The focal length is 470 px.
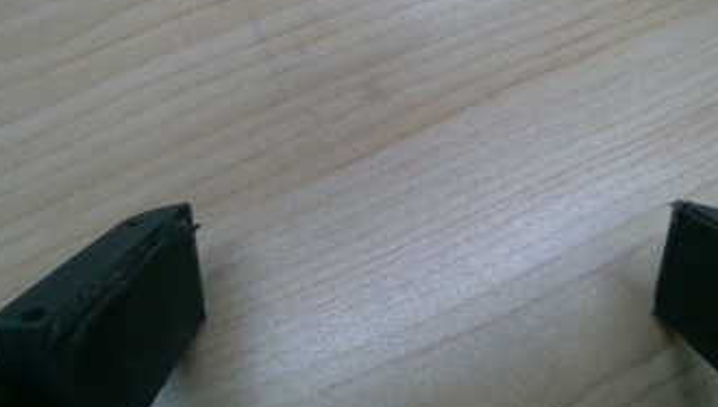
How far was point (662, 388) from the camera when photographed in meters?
0.088

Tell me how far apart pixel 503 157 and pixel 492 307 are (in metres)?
0.036

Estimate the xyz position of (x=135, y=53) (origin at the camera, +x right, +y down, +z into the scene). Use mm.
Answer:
(-61, -41, 130)

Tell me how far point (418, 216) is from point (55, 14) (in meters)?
0.120

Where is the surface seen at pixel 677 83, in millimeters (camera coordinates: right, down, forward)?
(83, -31, 118)

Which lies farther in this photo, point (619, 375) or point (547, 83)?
point (547, 83)

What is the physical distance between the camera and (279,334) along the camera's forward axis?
0.318 ft

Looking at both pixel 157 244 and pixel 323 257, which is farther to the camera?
pixel 323 257

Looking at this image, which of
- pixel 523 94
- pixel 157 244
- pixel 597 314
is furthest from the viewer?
pixel 523 94

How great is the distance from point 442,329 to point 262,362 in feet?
0.120

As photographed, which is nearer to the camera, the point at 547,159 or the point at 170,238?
the point at 170,238

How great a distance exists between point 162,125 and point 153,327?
63 millimetres

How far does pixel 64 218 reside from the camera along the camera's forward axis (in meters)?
0.110

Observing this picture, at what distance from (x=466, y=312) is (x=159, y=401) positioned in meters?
0.062

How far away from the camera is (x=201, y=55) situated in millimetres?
129

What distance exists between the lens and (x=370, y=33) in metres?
0.129

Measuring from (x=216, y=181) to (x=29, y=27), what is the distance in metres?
0.079

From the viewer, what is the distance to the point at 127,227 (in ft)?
0.246

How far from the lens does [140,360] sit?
2.74 inches

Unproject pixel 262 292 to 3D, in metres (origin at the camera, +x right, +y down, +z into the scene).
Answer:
(-0.020, 0.019, 0.101)

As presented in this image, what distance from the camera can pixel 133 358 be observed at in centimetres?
6.8

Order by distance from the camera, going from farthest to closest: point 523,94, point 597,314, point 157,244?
point 523,94, point 597,314, point 157,244

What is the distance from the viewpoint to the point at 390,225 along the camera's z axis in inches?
4.15
